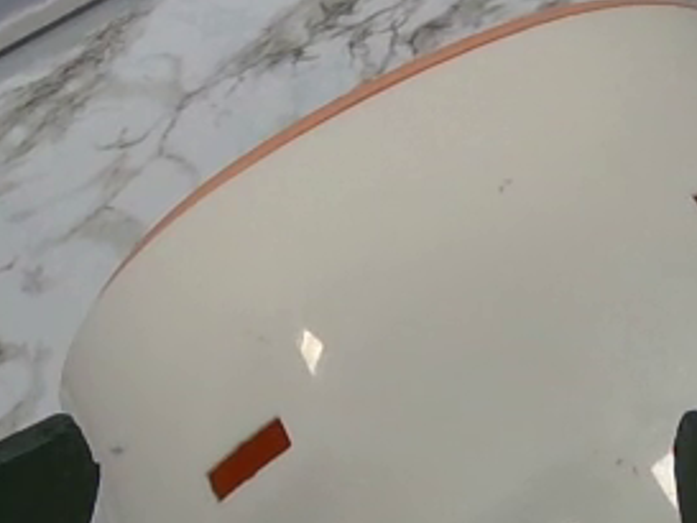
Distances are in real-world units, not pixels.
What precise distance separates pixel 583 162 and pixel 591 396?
5.1 cm

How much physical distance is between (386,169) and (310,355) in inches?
1.64

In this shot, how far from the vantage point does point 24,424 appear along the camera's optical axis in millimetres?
495

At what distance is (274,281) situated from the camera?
0.21 m

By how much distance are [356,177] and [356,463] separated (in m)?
0.06

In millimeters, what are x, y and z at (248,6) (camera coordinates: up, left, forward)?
(145, 56, 585)

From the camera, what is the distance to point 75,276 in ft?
1.73

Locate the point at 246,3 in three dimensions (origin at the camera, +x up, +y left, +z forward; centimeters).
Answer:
(14.7, 5.7, 58.6)

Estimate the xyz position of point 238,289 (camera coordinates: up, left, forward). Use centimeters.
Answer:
(-0.6, 2.2, 20.9)

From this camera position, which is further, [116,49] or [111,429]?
[116,49]

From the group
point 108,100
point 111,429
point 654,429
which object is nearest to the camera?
point 654,429

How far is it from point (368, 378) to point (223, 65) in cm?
40.5

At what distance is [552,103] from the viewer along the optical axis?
0.21 meters

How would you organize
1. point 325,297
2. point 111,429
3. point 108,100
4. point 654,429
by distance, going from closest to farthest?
point 654,429 → point 325,297 → point 111,429 → point 108,100

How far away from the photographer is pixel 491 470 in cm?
17.9

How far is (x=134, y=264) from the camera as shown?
226mm

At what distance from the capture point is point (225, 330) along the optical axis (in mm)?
208

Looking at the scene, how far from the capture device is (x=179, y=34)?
587mm

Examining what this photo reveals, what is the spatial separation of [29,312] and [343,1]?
0.785 ft

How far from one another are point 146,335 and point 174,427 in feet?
0.07

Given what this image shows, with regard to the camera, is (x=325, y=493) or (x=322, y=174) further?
(x=322, y=174)

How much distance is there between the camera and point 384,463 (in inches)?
7.34

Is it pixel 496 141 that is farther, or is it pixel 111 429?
pixel 111 429
